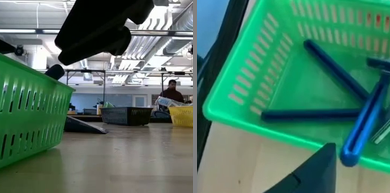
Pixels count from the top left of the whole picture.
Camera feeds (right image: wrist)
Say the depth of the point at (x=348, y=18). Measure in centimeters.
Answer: About 18.1 centimeters.
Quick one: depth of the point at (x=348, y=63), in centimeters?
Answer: About 20.7 centimeters.
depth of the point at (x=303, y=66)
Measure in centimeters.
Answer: About 22.1 centimeters.
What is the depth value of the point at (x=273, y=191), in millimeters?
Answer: About 64 millimeters.
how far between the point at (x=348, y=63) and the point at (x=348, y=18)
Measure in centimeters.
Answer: About 4.1 centimeters.
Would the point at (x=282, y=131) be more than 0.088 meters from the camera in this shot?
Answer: Yes.
